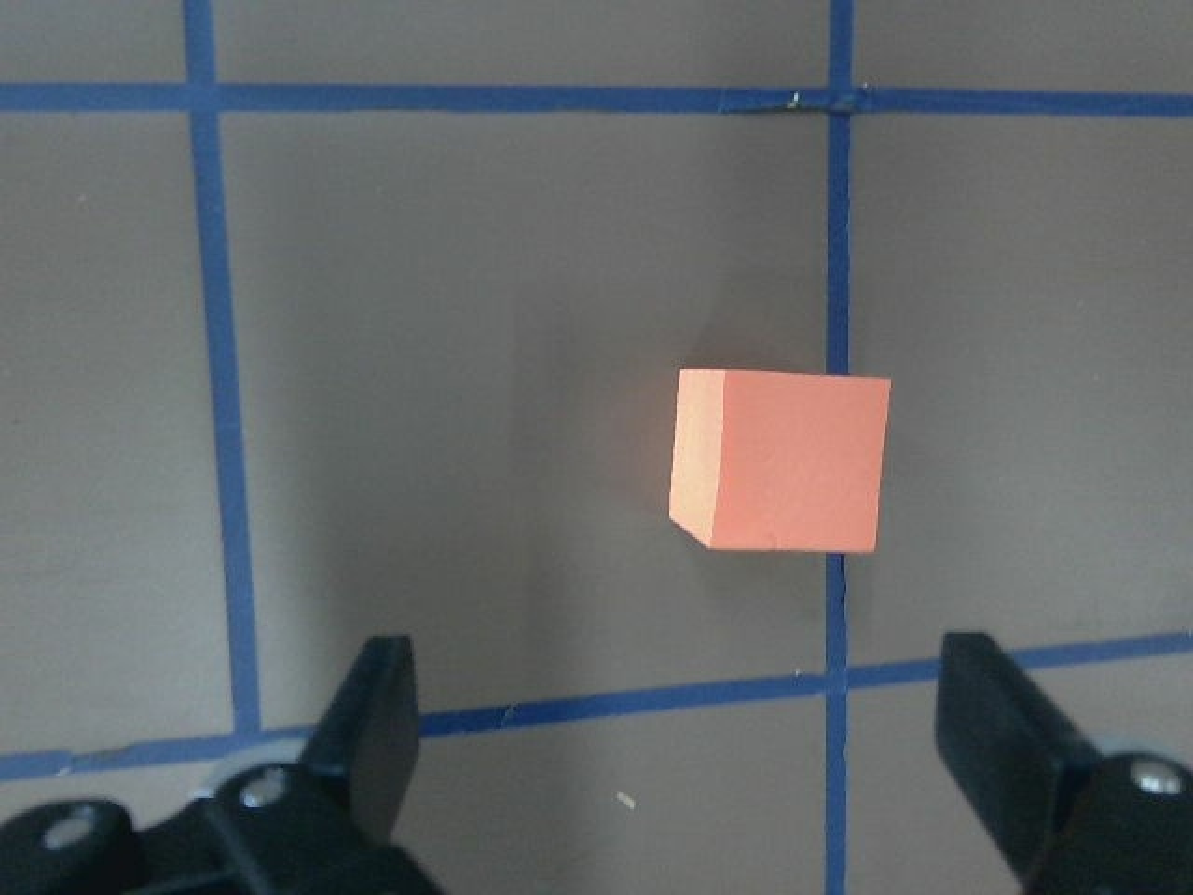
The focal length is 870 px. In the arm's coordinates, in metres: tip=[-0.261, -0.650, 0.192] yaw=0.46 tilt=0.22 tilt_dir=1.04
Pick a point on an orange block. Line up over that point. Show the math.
Orange block: at (776, 461)
Where the gripper would land: (563, 501)
Gap right in the picture ≈ 0.067 m
Gap up in the picture ≈ 0.020 m
Picture right, in the arm's axes = (cos(yaw), sin(yaw)) = (cos(0.46), sin(0.46)) = (0.896, 0.444)
Picture up, in the arm's axes = (-sin(yaw), cos(yaw)) = (-0.444, 0.896)
Move = gap right × picture right + gap up × picture up = 0.067 × (0.896, 0.444) + 0.020 × (-0.444, 0.896) = (0.051, 0.048) m
Target = tip + move = (-0.261, -0.650) + (0.051, 0.048) = (-0.210, -0.602) m
Length of the move = √(0.051² + 0.048²) = 0.070 m
Lined up already (within 0.02 m)? 0.070 ≥ 0.02, so no
